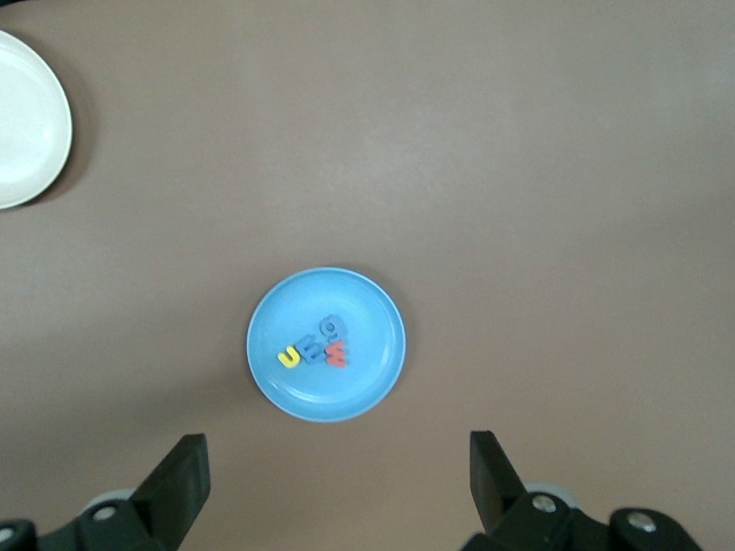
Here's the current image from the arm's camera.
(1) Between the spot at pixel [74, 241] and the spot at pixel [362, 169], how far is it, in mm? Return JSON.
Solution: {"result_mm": 364}
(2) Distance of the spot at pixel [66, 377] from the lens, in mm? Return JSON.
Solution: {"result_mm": 556}
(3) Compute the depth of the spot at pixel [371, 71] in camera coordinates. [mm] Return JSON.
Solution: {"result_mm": 544}
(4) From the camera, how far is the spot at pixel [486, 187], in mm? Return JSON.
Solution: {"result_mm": 573}
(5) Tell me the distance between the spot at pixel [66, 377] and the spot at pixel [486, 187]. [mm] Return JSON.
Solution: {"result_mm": 587}
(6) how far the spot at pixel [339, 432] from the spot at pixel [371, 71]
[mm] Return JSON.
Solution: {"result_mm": 467}
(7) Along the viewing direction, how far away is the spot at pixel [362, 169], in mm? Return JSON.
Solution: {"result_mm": 558}
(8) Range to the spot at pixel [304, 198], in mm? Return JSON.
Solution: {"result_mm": 556}
